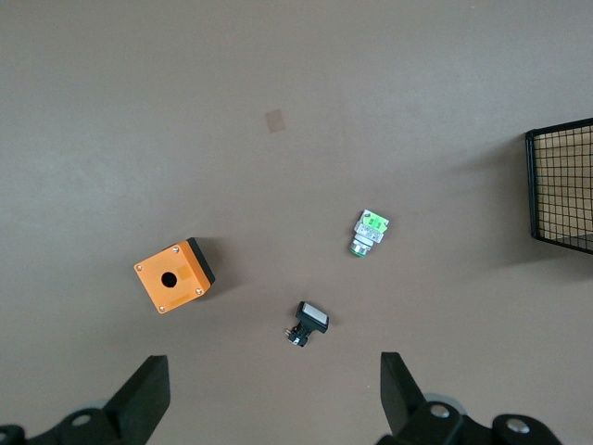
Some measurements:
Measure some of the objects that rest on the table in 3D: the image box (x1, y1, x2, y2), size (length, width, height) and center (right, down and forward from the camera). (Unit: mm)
orange box: [134, 238, 215, 314]; [78, 76, 65]; [-166, 70, 512] mm
black electrical component: [286, 301, 329, 347]; [64, 49, 34]; [12, 155, 535] mm

